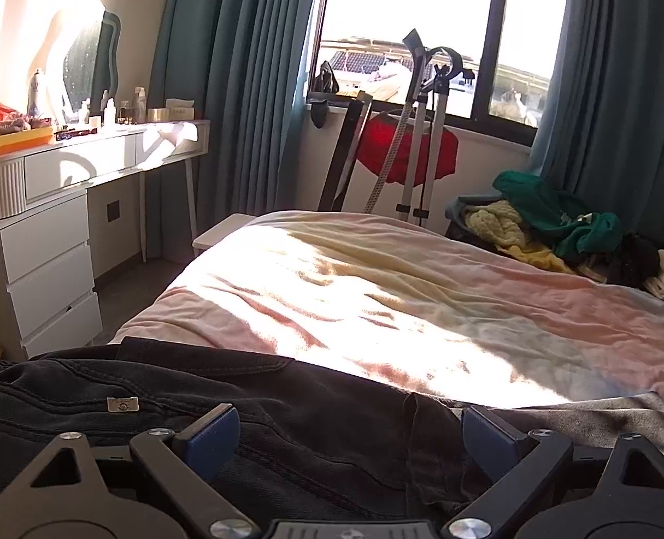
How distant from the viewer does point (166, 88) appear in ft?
6.109

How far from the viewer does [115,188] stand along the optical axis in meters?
1.797

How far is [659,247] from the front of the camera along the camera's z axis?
152.4 cm

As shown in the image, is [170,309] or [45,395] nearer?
[45,395]

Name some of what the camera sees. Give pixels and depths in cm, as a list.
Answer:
- bed stand teal curtains (239, 70): 178.2 cm
- white dresser (36, 239): 93.3 cm

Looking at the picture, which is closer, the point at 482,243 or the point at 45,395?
the point at 45,395

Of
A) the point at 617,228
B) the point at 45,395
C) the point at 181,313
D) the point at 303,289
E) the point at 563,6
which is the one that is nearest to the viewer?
the point at 45,395

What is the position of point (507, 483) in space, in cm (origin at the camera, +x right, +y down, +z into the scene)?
(3.6, 4.3, 7.0)

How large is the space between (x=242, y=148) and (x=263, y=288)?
1537 mm

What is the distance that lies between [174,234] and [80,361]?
1.951 m

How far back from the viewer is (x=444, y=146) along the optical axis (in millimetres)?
1469

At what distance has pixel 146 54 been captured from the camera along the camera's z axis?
1.726 m

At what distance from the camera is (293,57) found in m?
1.706

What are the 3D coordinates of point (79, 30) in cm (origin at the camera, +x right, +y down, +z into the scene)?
(-100.5, -98.2, 118.9)

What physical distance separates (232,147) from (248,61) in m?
0.440

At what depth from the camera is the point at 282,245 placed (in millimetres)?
659

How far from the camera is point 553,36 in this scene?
61.65 inches

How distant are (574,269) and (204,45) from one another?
1.968 m
